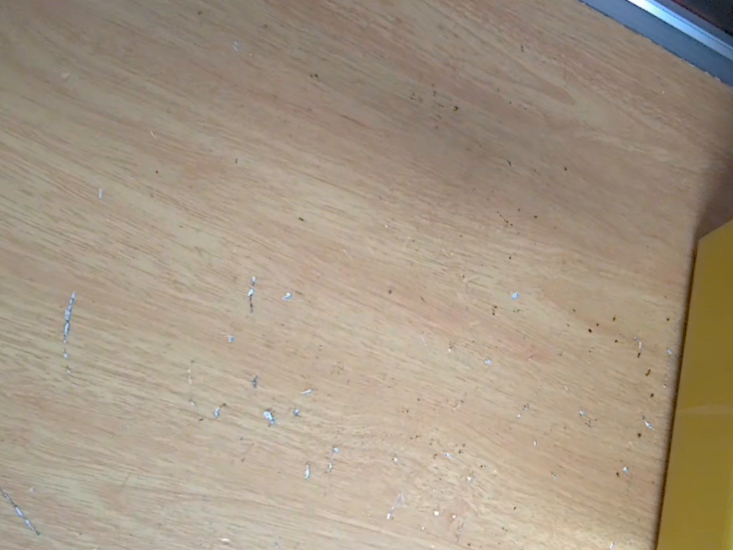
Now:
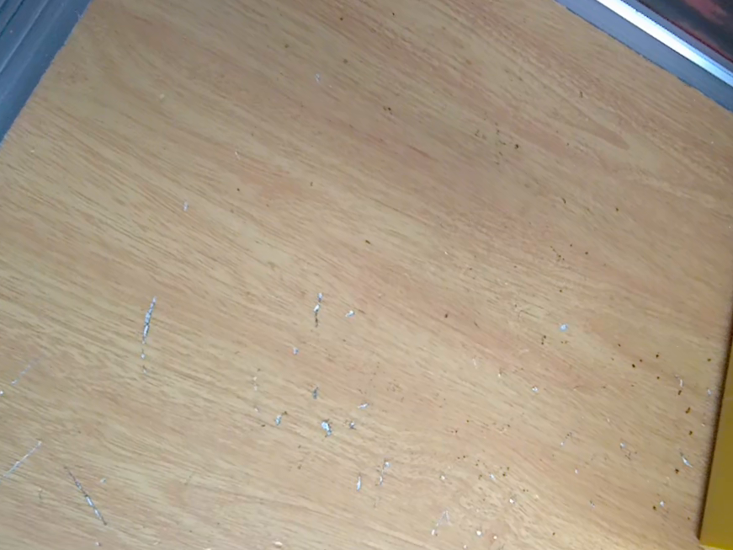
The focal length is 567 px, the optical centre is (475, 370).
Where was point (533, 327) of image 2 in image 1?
[483, 297]
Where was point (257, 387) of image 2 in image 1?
[193, 380]
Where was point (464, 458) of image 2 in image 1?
[416, 438]
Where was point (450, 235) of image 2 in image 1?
[390, 207]
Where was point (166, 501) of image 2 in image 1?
[102, 505]
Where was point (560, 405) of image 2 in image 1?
[514, 376]
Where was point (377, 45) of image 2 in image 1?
[300, 8]
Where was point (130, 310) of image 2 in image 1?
[49, 308]
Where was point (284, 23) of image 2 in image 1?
out of view
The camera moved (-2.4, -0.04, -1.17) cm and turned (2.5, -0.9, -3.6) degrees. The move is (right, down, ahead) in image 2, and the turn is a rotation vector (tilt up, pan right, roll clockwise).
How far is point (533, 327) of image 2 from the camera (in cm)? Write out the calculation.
Same point in image 1: (483, 297)
Lens distortion: small
With the camera's turn undone = (483, 297) rotated by (-2.5, 0.9, 3.6) degrees = (496, 323)
Parallax in x = 496 - 533 = -37 px
Pixels from centre = 496 - 475 = 21 px
Depth = (focal length · move right - pixels from centre · move ahead) / parallax = (567 · (-2.4) - 21 · (-1.17)) / (-37) = (-1360.8 - (-24.57)) / (-37) = -1336.23 / (-37) = 36.1 cm
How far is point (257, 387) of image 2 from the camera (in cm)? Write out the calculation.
Same point in image 1: (193, 380)
Lens distortion: small
With the camera's turn undone = (193, 380) rotated by (-2.5, 0.9, 3.6) degrees = (203, 387)
Parallax in x = 203 - 257 = -54 px
Pixels from centre = 203 - 475 = -272 px
Depth = (focal length · move right - pixels from centre · move ahead) / parallax = (567 · (-2.4) - (-272) · (-1.17)) / (-54) = (-1360.8 - 318.24) / (-54) = -1679.04 / (-54) = 31.1 cm
